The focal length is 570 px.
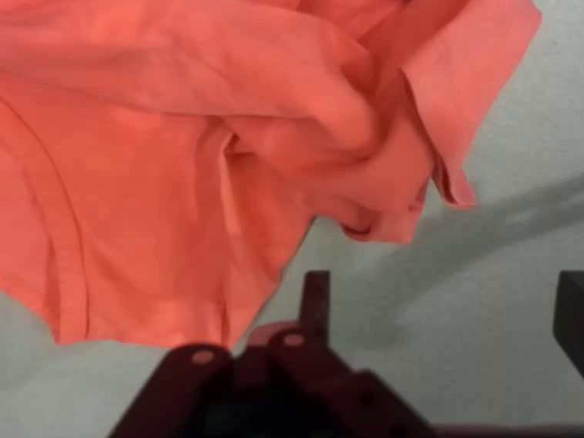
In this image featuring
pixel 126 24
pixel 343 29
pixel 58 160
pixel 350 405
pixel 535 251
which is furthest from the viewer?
pixel 535 251

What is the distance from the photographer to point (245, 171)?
0.261 m

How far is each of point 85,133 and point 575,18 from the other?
0.234 metres

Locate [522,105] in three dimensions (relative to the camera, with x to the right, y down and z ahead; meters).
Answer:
(0.117, -0.058, 0.280)

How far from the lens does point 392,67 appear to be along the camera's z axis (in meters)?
0.218

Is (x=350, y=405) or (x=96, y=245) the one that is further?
(x=96, y=245)

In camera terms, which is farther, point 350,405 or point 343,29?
point 343,29

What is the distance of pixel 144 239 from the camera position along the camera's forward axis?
0.282 metres

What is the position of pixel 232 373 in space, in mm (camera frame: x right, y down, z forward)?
(-12, 32, 118)

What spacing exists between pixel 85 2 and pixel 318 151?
0.326 feet

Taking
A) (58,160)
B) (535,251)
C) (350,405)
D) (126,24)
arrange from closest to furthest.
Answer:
(350,405)
(126,24)
(58,160)
(535,251)

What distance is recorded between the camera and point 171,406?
0.331 ft

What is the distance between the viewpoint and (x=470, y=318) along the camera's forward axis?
0.338m

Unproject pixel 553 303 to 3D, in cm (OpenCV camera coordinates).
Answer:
(16.3, 5.3, 34.1)

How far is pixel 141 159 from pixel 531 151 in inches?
7.77

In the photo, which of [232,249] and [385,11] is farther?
[232,249]

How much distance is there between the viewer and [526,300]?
0.337 m

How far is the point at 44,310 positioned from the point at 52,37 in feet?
0.464

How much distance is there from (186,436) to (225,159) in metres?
0.179

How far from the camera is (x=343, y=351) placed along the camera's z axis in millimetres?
337

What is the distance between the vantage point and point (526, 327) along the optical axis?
1.137 feet

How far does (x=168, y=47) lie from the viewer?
0.207 m

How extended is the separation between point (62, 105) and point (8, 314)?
117 mm
